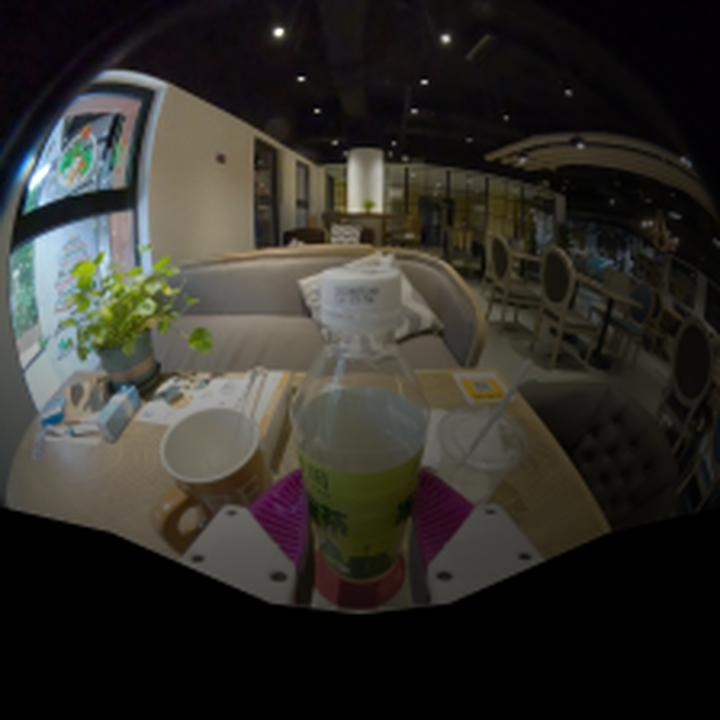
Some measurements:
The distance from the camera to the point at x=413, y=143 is 4331 mm.
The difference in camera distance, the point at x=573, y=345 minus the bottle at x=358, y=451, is 2349 mm.
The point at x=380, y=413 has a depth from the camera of 90 mm.
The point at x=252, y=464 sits 179 mm from the camera.
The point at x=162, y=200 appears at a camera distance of 1312 mm.
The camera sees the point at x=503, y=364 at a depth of 2077 mm.
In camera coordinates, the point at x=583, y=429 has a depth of 585 mm.
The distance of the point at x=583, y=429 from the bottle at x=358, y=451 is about 819 mm.
